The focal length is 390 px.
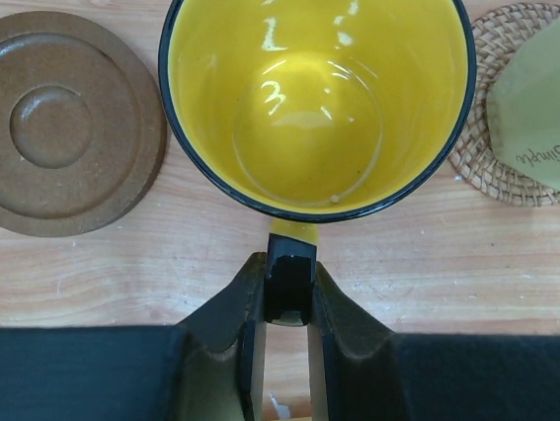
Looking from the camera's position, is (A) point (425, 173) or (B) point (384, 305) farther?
(B) point (384, 305)

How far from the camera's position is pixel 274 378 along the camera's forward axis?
0.20 metres

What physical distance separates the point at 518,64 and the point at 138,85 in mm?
172

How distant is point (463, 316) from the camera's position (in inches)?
8.06

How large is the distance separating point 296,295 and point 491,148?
0.15 m

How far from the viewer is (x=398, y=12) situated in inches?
4.80

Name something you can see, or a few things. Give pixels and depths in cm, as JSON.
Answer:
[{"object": "pale beige-green mug", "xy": [551, 88], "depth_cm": 13.3}, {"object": "tan woven round coaster", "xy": [497, 167], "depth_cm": 20.0}, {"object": "dark brown round ridged coaster", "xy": [62, 123], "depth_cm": 19.5}]

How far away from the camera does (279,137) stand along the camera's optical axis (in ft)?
0.58

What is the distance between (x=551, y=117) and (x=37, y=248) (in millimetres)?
239

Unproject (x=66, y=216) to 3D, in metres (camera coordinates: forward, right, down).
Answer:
(0.193, -0.106, 0.003)

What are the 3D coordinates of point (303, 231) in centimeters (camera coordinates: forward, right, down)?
(11.6, 0.7, 0.6)

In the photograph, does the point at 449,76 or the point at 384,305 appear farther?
the point at 384,305

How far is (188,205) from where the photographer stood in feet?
0.66

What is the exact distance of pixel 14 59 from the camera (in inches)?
7.54

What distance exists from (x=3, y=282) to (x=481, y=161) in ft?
0.84

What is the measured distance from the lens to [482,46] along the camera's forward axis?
19.9 cm

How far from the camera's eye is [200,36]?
12.0 cm

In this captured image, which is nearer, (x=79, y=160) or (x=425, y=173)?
(x=425, y=173)
